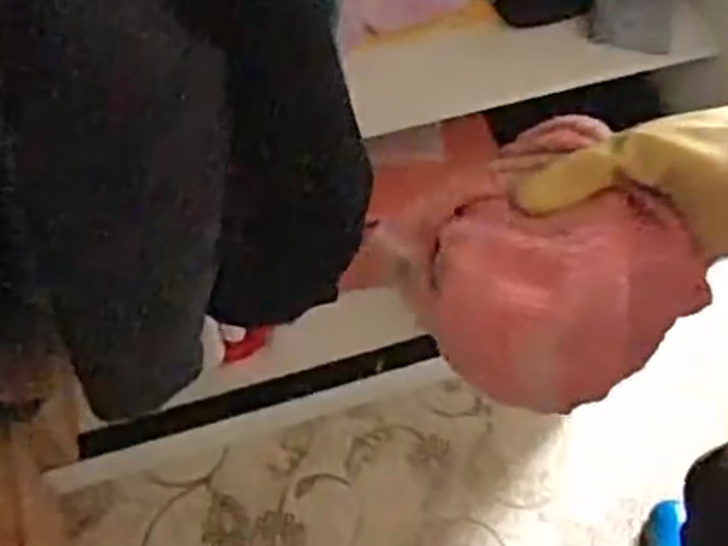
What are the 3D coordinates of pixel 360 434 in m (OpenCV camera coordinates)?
(-0.005, 0.216, 1.337)

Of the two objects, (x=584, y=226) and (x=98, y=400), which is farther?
(x=98, y=400)

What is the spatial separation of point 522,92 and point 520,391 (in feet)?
2.138

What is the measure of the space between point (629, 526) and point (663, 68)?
0.593 m

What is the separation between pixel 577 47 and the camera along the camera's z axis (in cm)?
110.1

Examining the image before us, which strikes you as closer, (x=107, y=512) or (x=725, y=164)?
(x=725, y=164)

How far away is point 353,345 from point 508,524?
30.9 centimetres

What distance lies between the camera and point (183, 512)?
4.148 feet

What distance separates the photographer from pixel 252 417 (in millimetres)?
1315

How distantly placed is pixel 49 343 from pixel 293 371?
1.320 ft

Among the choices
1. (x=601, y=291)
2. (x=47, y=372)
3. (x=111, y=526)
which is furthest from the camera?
(x=111, y=526)

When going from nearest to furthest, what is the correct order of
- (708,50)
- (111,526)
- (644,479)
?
(708,50)
(111,526)
(644,479)

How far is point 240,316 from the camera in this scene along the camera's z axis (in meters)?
1.005

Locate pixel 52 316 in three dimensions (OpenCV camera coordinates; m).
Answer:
(-0.304, 0.042, 0.957)

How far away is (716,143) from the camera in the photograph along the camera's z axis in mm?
482

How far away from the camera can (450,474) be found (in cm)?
133.7

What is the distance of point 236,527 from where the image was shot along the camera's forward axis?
126.8cm

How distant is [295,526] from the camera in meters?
1.283

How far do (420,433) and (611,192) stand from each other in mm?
886

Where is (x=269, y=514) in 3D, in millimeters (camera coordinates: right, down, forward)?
(-122, 309, 1283)

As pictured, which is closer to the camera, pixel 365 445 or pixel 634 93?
pixel 634 93

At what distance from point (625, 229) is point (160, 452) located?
91.3 centimetres

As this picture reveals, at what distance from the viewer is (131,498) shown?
1.270 metres
